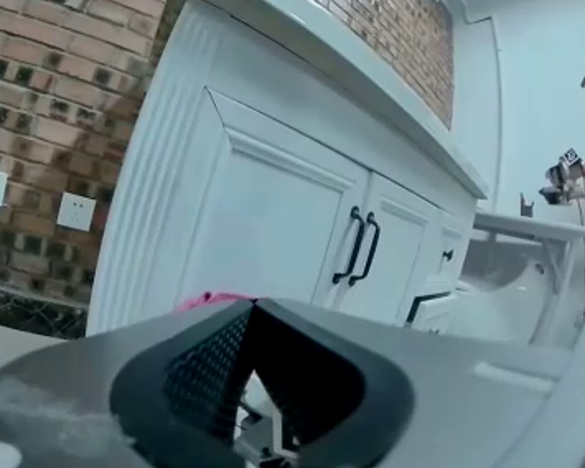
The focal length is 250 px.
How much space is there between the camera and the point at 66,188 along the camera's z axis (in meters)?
0.453

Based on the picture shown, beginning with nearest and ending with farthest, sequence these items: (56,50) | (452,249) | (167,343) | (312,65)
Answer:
(167,343) → (312,65) → (56,50) → (452,249)

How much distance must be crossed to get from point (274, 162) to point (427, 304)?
53.2 cm

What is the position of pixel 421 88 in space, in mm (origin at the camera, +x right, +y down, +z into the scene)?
(813, -819, 1284)

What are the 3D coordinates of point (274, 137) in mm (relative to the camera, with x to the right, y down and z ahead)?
(-19, -109, 269)

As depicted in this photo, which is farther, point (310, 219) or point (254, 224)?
point (310, 219)

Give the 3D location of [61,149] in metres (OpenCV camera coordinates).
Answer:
(-0.555, -0.177, 0.417)

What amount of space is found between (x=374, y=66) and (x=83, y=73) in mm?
660

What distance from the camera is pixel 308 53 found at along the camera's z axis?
0.250m

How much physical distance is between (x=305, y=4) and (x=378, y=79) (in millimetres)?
144

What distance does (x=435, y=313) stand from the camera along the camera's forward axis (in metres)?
0.650

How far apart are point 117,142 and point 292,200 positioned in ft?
1.662

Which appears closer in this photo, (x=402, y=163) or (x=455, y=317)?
(x=402, y=163)

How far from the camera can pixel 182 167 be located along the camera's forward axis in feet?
0.705

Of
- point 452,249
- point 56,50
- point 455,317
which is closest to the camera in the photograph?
point 56,50

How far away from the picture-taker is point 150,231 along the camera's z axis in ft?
0.706

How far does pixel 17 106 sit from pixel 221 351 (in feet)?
2.406

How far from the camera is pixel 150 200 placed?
207 millimetres

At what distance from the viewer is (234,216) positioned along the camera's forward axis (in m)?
0.271

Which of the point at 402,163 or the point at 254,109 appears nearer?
the point at 254,109

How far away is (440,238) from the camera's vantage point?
24.88 inches

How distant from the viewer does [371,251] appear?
40.2 cm

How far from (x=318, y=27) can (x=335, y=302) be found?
390 mm
